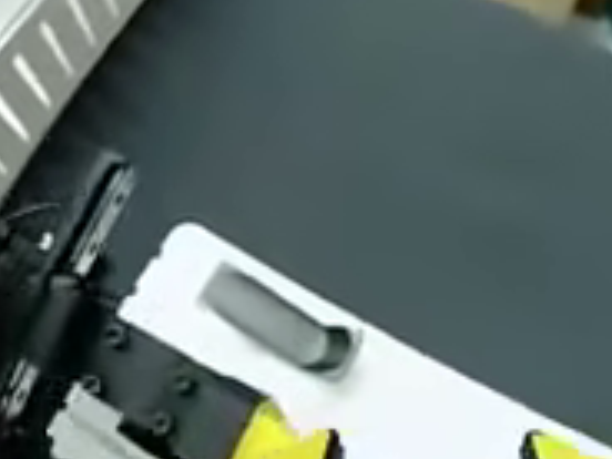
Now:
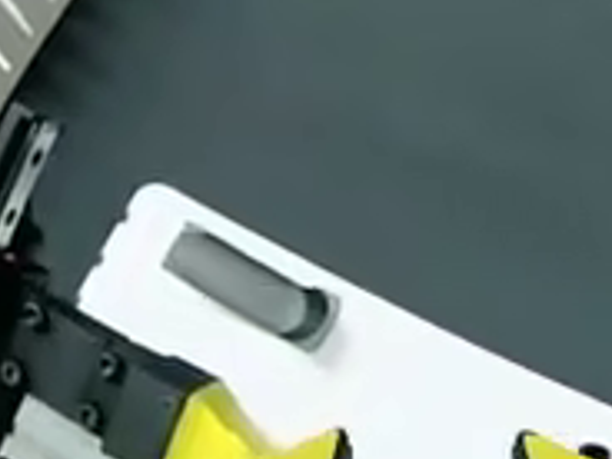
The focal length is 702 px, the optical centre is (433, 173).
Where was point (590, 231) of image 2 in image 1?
[584, 284]
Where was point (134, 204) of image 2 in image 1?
[169, 242]
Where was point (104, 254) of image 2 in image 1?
[138, 286]
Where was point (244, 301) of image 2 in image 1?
[272, 335]
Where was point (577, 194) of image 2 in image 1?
[573, 251]
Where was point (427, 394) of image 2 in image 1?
[434, 424]
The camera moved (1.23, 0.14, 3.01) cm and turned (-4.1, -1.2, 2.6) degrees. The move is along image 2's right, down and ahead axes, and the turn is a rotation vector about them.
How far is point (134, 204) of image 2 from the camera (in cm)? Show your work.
In image 1: (169, 242)
Lens distortion: too large to triangulate
Depth by eye ≈ 26.4 cm
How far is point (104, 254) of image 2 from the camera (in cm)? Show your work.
In image 1: (138, 286)
Lens distortion: too large to triangulate
Depth by eye ≈ 25.7 cm
